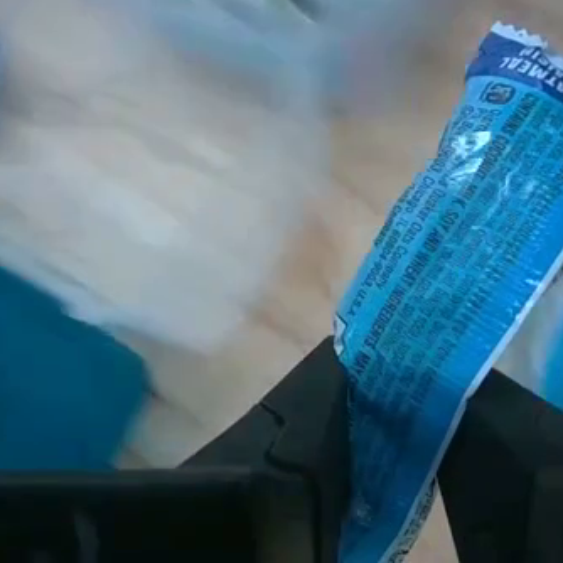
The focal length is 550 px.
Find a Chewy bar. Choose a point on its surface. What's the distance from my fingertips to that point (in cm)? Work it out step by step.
Where the fingertips would meet: pixel (383, 355), depth ≈ 10.9 cm
Chewy bar: pixel (501, 203), depth ≈ 8.7 cm
Ahead = object depth - fingertip depth = 8.7 - 10.9 = -2.2 cm
Right of the fingertips ≈ 1.7 cm
Down from the fingertips ≈ -2.8 cm
Straight-line distance = √(ahead² + right² + down²) = √((-2.2)² + 1.7² + (-2.8)²) = 3.9 cm
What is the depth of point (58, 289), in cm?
28.1
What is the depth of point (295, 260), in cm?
25.8
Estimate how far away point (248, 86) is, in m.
0.30
